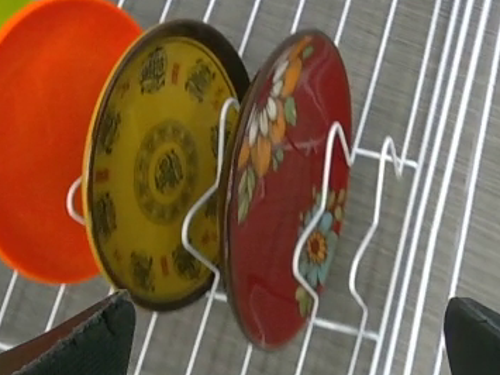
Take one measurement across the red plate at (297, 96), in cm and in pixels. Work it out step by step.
Real size: about 14.8 cm
Edges: (264, 346), (309, 31)
Apparent size = sqrt((309 - 264)^2 + (346 - 31)^2) = 318 px
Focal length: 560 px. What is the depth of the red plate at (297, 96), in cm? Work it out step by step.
Depth = focal length * real size / apparent size = 560 * 14.8 / 318 = 26.1 cm
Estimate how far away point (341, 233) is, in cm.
35.9
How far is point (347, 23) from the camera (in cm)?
39.1
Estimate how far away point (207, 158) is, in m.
0.322
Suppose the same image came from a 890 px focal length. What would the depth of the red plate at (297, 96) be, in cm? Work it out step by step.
Depth = focal length * real size / apparent size = 890 * 14.8 / 318 = 41.4 cm
